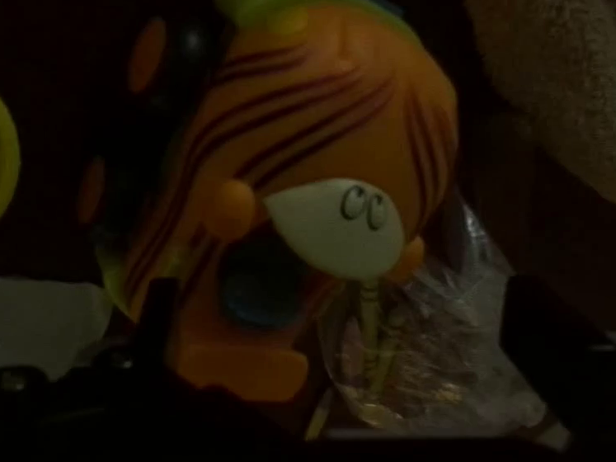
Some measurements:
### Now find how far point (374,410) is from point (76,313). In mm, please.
The distance is about 168 mm.

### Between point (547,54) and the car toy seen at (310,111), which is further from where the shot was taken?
Point (547,54) is farther.

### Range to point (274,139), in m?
About 0.142 m from the camera.

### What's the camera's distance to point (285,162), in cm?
Maybe 14.4 cm.

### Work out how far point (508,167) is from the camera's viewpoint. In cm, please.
24.3 cm, roughly.

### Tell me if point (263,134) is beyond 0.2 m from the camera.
No.

